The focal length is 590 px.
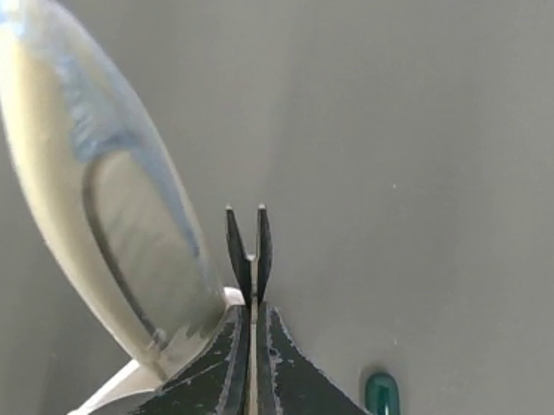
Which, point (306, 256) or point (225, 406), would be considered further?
point (306, 256)

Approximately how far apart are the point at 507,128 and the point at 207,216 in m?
0.139

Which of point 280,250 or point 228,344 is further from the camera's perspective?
point 280,250

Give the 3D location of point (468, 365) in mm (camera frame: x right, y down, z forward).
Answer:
(83, 69, 251)

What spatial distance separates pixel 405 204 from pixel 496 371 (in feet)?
0.271

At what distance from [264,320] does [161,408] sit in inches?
1.96

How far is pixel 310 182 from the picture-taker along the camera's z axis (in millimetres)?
260

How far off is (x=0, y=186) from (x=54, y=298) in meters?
0.056

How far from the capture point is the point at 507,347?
25.2 centimetres

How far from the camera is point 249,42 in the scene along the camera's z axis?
267mm

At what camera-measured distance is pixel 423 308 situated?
9.99 inches

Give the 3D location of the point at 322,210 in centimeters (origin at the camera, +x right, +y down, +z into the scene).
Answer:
(2.0, 0.2, 25.9)

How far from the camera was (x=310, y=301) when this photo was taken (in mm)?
254

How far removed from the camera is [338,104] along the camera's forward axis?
0.867 ft

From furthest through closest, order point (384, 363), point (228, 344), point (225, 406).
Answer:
point (384, 363) → point (228, 344) → point (225, 406)

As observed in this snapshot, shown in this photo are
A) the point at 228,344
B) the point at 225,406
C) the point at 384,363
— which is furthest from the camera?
the point at 384,363

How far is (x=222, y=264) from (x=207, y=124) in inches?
2.47

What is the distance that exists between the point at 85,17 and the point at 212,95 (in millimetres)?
69

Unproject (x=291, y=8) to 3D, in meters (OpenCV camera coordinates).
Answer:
(0.006, -0.090, 0.269)

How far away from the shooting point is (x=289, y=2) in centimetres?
27.0

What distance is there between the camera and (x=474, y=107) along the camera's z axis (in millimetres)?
264

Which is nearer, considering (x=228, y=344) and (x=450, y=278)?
(x=228, y=344)

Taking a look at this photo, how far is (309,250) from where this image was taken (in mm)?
256
